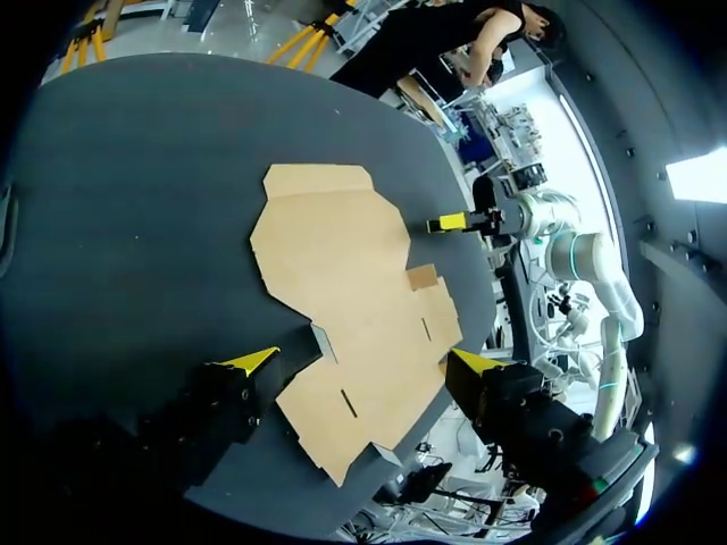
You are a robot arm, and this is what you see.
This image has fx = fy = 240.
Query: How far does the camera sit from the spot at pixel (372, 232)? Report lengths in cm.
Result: 34.1 centimeters
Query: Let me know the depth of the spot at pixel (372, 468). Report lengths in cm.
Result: 23.4 centimeters
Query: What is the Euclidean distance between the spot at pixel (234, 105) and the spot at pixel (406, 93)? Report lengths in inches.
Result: 42.4 inches
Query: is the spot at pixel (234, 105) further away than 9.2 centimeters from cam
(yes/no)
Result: yes
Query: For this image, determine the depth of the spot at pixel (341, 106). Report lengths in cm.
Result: 37.3 centimeters
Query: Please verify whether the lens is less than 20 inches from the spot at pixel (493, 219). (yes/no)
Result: yes
